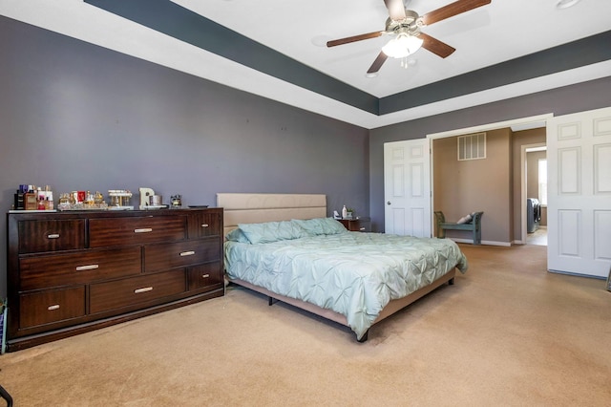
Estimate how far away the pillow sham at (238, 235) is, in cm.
370.3
